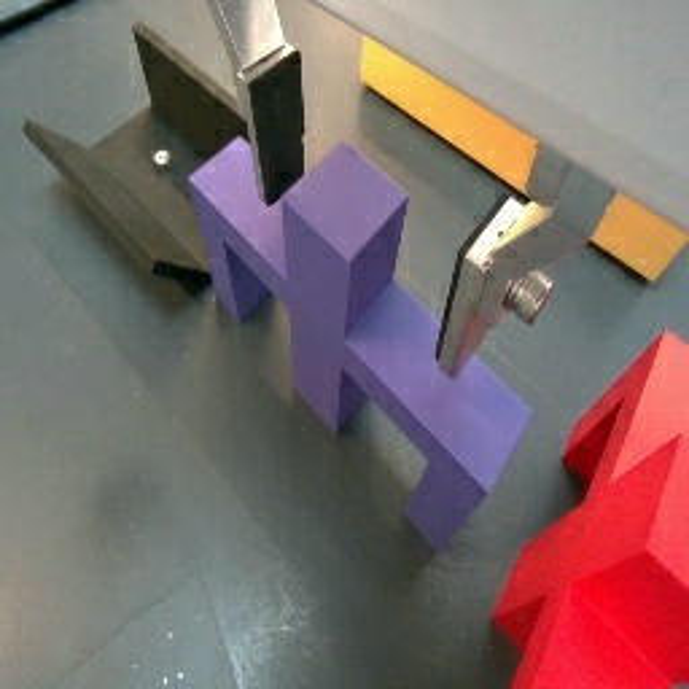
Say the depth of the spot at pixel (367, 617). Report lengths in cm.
17.8 cm
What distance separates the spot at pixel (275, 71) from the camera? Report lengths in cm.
15.2 cm
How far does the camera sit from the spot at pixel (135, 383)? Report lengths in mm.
217 mm
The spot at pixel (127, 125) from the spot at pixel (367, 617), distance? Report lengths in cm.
28.0 cm
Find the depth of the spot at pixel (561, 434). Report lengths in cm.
21.7 cm
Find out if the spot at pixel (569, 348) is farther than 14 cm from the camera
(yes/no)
Yes
